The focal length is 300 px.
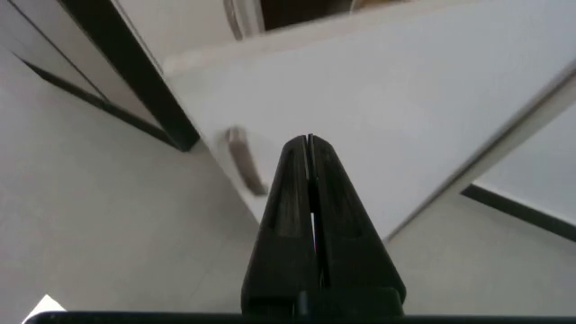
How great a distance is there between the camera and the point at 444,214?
81.1 cm

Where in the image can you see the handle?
(240,161)

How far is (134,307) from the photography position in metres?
0.826
